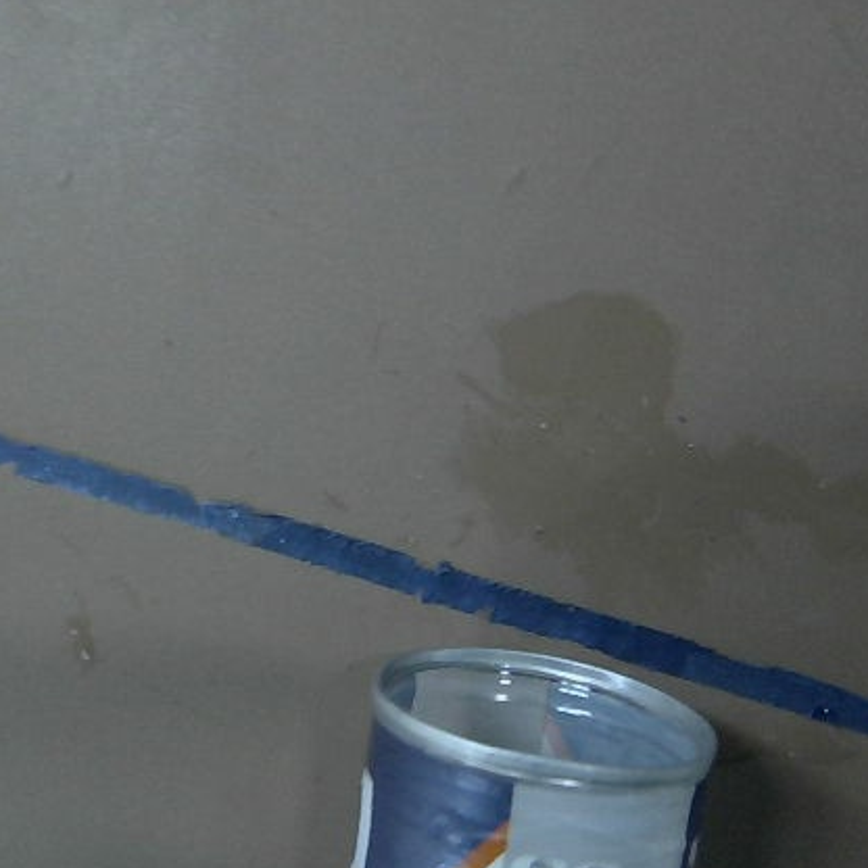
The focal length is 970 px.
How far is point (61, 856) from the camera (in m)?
0.283
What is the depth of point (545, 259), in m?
0.250
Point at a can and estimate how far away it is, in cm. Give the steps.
Location: (535, 781)
Edges: (361, 796), (696, 838)
Size in the image = √((696 − 361)² + (838 − 796)²) = 338 px
Real size ≈ 6.8 cm
Depth = focal length × real size ÷ size in the image = 970 × 6.8 ÷ 338 = 19.5 cm
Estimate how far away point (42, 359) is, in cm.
27.8
